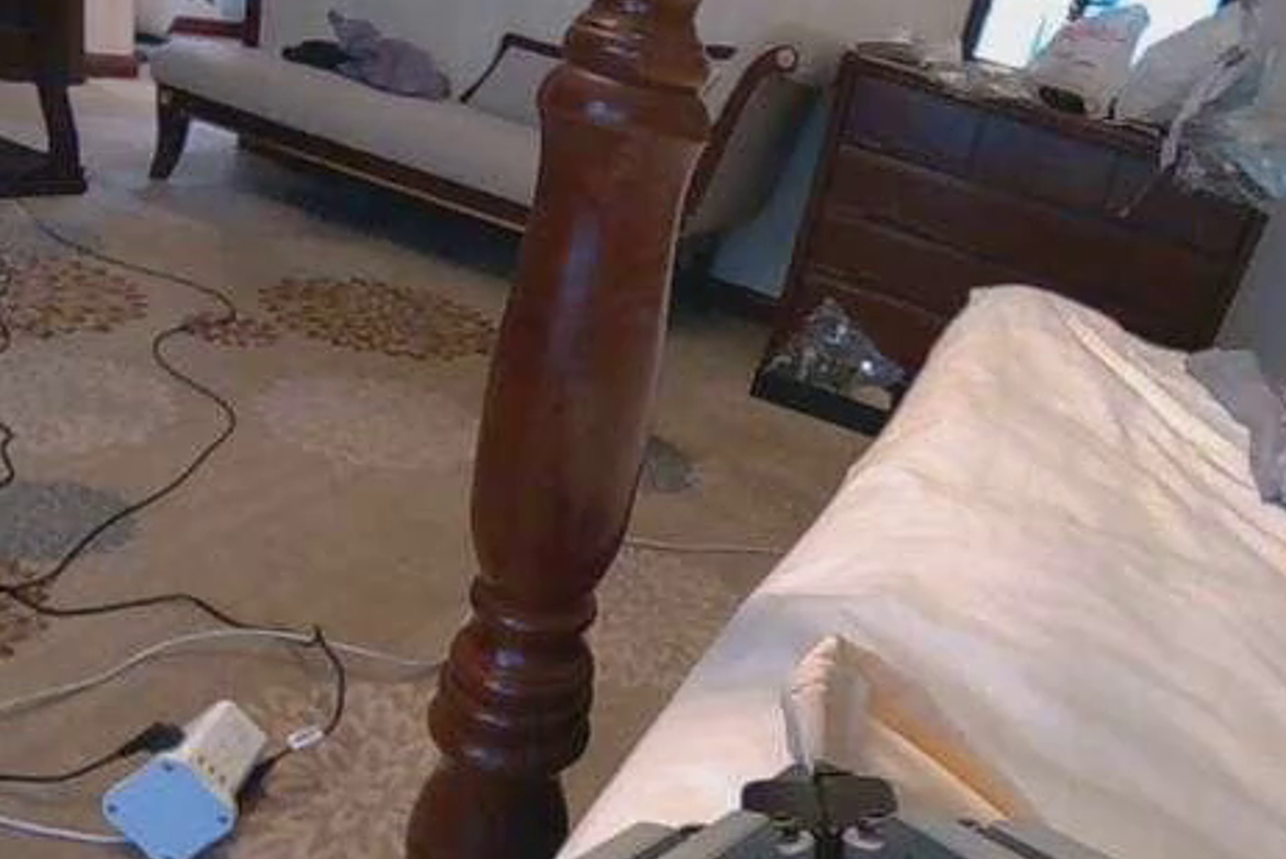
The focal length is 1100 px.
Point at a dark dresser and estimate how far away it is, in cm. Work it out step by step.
Pixel: (948, 195)
Edges: (809, 202), (1226, 309)
Span in the image = sqrt((1226 - 809)**2 + (309 - 202)**2) = 431 px
True span ~ 114.0 cm
Distance from the camera = focal length * true span / span in the image = 1100 * 114.0 / 431 = 291.0 cm
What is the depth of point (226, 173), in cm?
350.4
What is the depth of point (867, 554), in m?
0.66
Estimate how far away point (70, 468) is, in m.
1.69
